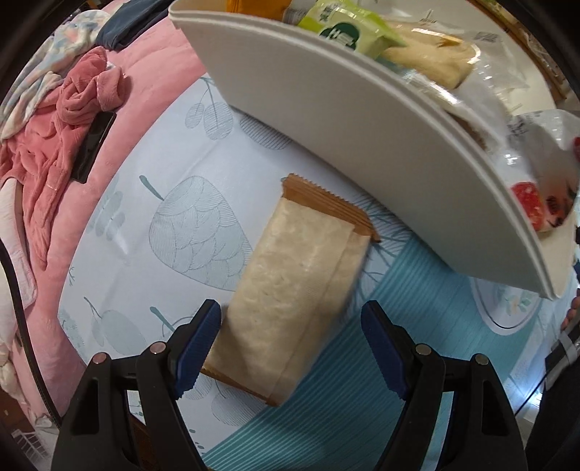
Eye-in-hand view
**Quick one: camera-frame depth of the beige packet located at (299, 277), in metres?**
around 0.113 m

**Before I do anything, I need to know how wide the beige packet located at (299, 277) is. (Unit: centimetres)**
around 5.5 cm

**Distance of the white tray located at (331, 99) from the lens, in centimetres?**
around 6.3 cm

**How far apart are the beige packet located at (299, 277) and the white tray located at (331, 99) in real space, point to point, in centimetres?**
around 8.3 cm

